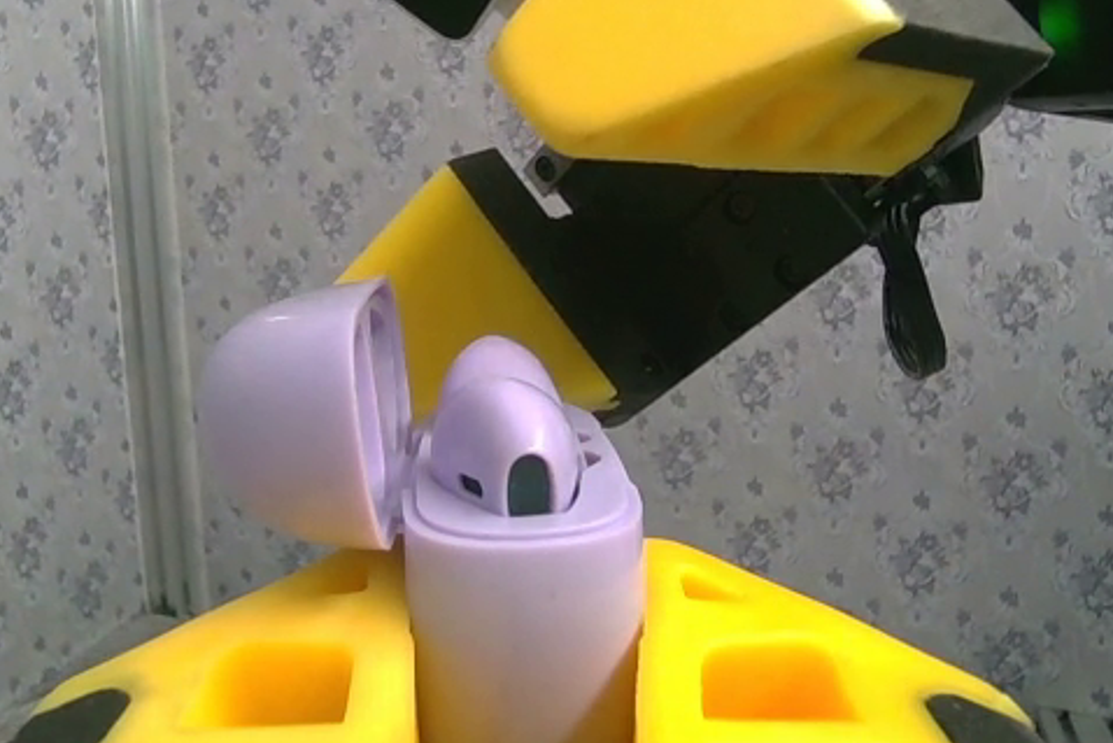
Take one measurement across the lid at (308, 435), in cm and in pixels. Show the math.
True span ≈ 2.1 cm
Endpoints: (295, 297), (318, 541)
Apparent span = √((318 − 295)² + (541 − 297)²) = 245 px
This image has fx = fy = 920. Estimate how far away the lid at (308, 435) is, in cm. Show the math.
Distance from the camera = focal length × true span / apparent span = 920 × 2.1 / 245 = 7.9 cm
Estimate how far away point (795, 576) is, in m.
0.696
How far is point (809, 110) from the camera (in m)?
0.093
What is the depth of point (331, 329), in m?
0.076
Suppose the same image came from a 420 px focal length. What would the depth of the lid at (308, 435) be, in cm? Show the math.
Distance from the camera = focal length × true span / apparent span = 420 × 2.1 / 245 = 3.6 cm
